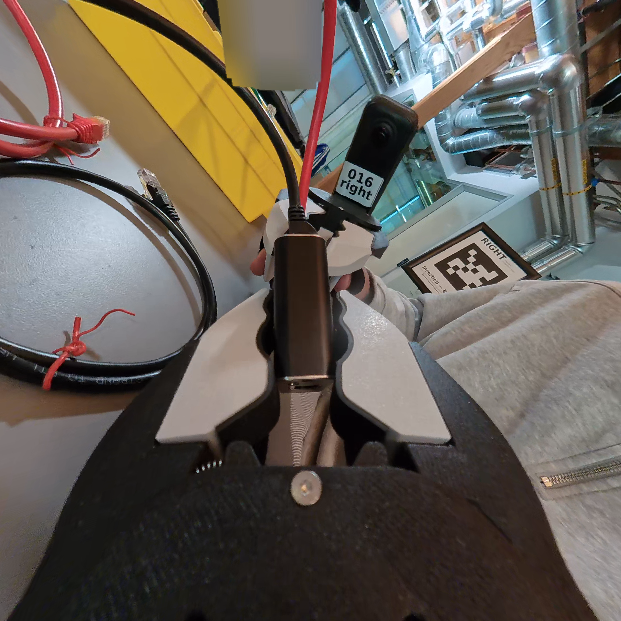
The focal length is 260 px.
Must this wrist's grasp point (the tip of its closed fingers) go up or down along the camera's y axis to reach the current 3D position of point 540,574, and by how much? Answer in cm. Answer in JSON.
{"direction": "down", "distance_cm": 5.3}

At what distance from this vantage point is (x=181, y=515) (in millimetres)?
46

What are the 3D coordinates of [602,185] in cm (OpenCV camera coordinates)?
(276.2, -118.0, 246.6)

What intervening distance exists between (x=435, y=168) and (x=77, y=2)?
18.107 ft

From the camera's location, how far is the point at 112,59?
278mm

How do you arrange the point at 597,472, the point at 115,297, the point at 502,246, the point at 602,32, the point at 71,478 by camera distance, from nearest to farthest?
the point at 71,478
the point at 115,297
the point at 597,472
the point at 502,246
the point at 602,32

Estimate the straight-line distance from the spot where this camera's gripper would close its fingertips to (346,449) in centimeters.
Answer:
17.0

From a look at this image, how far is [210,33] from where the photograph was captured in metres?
0.259

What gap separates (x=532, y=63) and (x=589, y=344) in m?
2.836

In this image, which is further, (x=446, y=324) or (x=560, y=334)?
(x=446, y=324)

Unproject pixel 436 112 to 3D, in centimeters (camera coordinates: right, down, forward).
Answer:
(116.2, -182.8, 240.4)

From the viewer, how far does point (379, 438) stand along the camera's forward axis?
2.56 inches

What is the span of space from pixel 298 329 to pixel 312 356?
0.011 meters

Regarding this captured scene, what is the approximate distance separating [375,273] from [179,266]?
3.651 m

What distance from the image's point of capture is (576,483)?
0.643 feet

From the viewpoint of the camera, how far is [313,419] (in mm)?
230

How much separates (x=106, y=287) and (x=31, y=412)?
6.4 centimetres

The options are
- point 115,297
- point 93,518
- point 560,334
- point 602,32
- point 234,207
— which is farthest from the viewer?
point 602,32

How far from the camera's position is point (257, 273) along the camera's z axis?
0.730 ft

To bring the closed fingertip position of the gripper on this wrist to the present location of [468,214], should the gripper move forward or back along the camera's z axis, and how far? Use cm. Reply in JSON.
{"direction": "forward", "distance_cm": 312.7}

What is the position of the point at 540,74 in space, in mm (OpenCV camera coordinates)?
(1612, -1653, 1825)

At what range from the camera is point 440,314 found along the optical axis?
0.403 meters

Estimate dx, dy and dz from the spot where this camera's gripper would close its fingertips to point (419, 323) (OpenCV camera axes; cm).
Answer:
(17.6, 3.0, 27.3)

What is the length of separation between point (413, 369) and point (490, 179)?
4.232 m

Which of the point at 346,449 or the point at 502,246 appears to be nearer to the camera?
the point at 346,449

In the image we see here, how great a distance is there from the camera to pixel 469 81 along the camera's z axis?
7.519 feet

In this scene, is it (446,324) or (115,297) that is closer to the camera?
(115,297)
